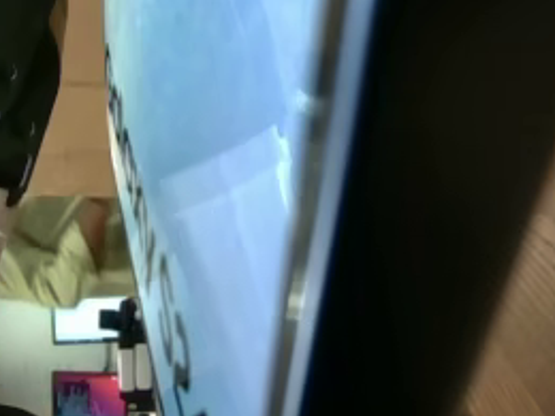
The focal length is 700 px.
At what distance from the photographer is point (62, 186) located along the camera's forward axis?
897 mm

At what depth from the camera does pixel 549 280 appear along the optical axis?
498mm

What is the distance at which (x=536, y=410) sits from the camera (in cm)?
51.1

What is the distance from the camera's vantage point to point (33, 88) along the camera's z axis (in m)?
0.20

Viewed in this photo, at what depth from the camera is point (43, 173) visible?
34.87 inches

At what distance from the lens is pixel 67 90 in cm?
84.9
